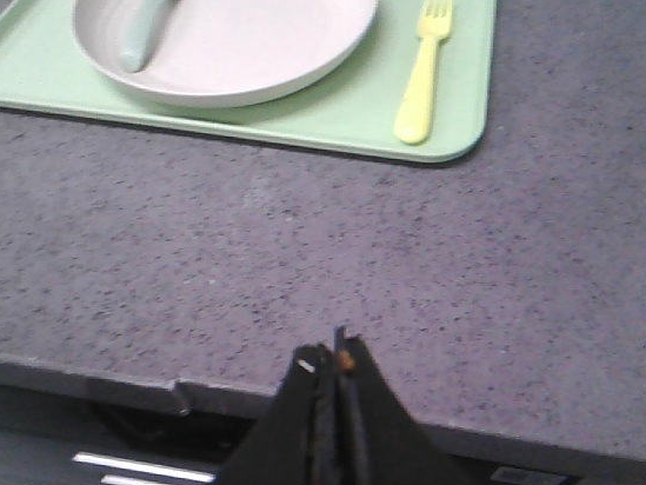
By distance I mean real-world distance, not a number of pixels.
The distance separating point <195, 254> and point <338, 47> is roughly 20.3 centimetres.
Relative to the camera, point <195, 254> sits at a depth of 33.4 centimetres.
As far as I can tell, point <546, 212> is 34.5 centimetres from the camera.
